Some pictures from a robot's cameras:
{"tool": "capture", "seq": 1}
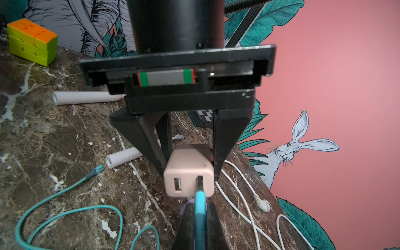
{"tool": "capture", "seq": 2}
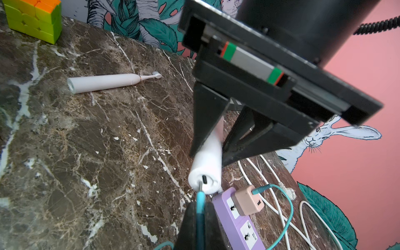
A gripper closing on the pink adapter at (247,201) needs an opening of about 0.049 m.
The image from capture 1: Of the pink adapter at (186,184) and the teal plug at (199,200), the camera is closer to the teal plug.
